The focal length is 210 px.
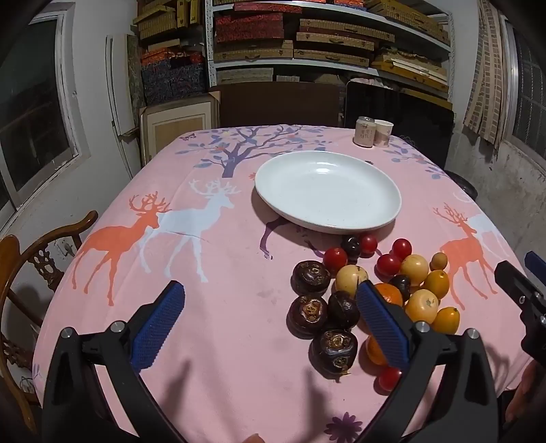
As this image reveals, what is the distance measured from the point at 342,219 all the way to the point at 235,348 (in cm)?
23.4

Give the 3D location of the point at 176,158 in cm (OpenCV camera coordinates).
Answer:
(-25.2, -17.8, 50.7)

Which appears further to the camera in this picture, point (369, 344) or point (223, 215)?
point (223, 215)

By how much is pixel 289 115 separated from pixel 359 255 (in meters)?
1.329

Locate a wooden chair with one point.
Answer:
[31, 259]

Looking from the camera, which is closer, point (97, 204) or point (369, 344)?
point (369, 344)

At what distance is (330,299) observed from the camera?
18.8cm

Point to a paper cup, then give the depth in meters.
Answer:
(383, 133), 0.556 meters

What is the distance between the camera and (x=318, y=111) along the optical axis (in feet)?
4.218

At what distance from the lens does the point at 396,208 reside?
28.9 centimetres

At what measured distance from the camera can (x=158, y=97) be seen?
4.201 ft

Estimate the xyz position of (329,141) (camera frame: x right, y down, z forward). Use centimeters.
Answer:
(18.4, -25.8, 59.6)

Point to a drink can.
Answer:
[364,131]

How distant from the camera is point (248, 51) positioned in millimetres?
1032

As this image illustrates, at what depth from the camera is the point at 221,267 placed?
0.250m

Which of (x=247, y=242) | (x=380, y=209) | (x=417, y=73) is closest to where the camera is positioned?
(x=247, y=242)

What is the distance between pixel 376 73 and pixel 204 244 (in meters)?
1.615

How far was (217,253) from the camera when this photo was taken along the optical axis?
0.268 metres

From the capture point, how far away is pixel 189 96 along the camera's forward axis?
1.257m

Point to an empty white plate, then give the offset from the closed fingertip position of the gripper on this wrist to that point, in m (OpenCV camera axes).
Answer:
[328, 191], offset (0.106, -0.095, 0.239)

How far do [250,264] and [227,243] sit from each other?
1.93 inches
